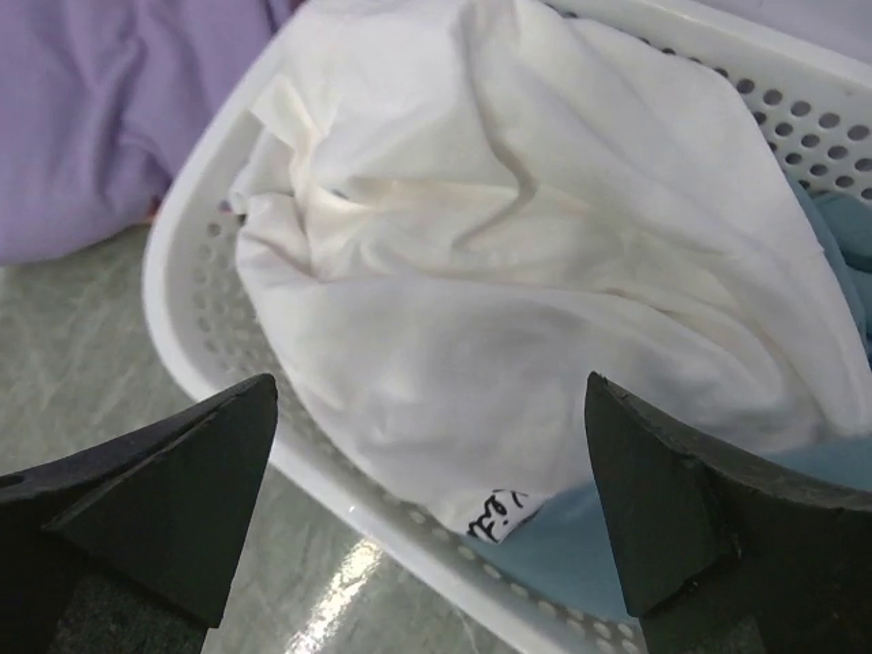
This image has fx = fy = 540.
### Does the straight-line distance between the gripper's fingertips and the white cloth at (537, 203) exceed 7.7 cm?
a) No b) Yes
b

### In reach or out of reach: with a 30 cm straight-line reach from the fingertips, is the basket at (807, 94) within reach?
a) No b) Yes
b

